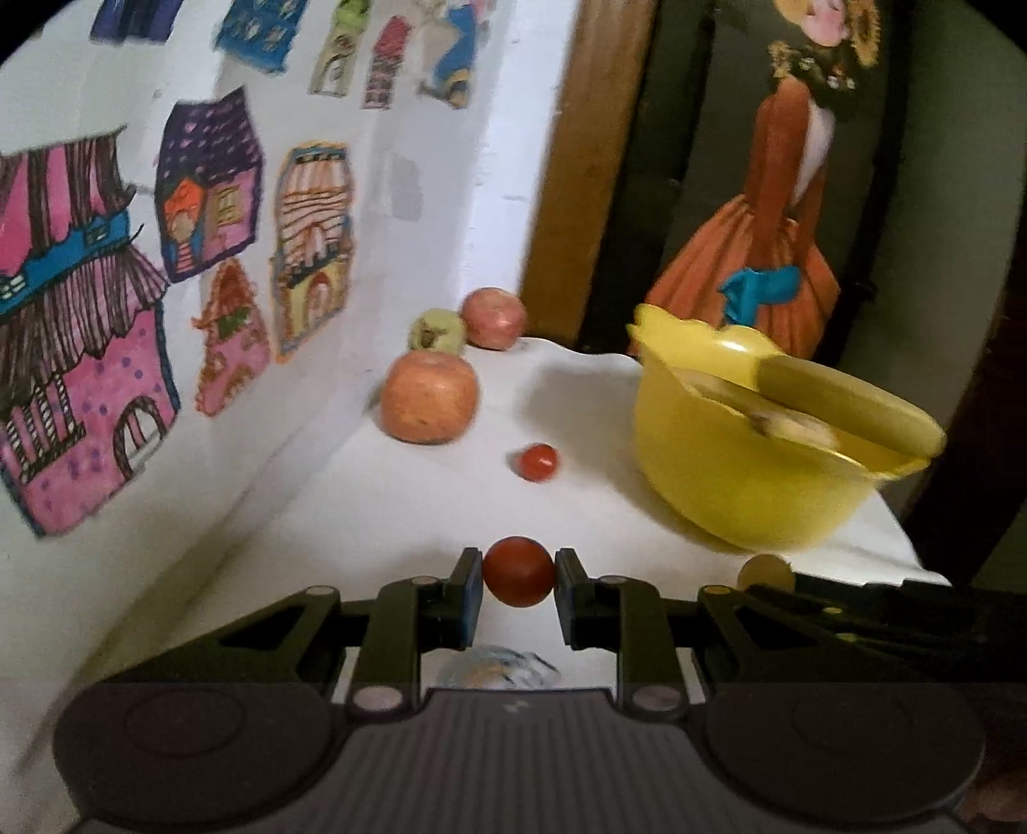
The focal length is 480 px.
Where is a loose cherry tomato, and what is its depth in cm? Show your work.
Pixel: (538, 462)
Edge pixels: (515, 461), (557, 464)
Apparent size = sqrt((557 - 515)^2 + (464 - 461)^2) = 42 px
Physical size ≈ 2.7 cm
Distance = focal length * physical size / apparent size = 480 * 2.7 / 42 = 30.9 cm
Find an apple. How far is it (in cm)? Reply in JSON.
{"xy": [431, 398], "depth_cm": 29.2}
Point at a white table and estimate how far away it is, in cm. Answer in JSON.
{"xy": [398, 514], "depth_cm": 25.5}
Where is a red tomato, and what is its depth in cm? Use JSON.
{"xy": [518, 571], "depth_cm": 15.0}
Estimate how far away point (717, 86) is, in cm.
56.8
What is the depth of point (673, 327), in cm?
34.4
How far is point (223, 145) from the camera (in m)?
0.119
